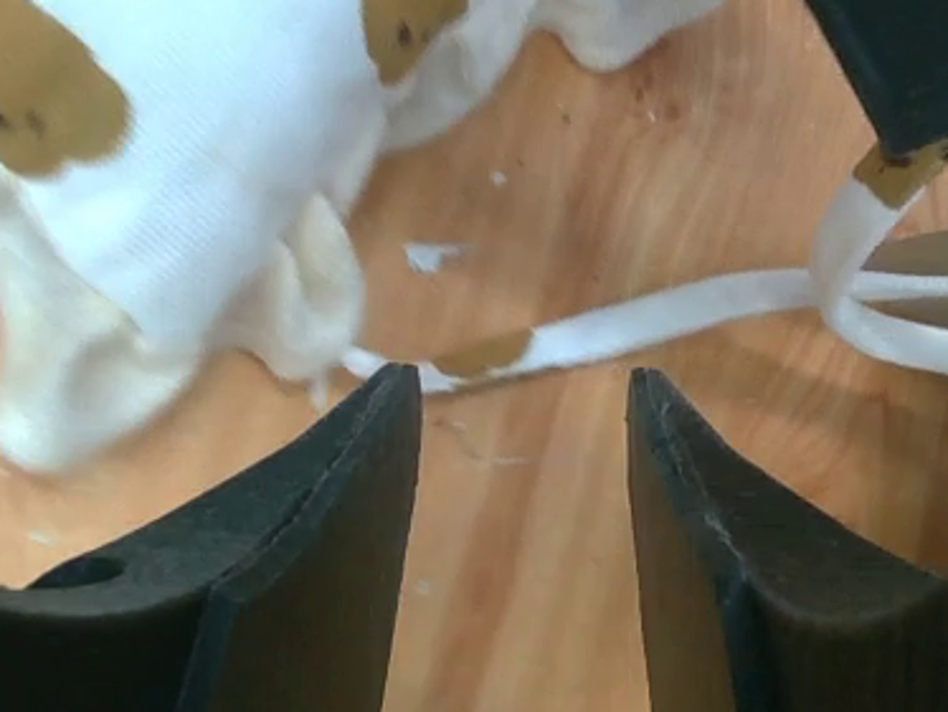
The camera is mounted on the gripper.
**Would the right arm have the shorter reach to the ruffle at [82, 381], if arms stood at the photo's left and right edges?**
No.

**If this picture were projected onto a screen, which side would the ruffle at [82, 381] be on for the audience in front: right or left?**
Left.

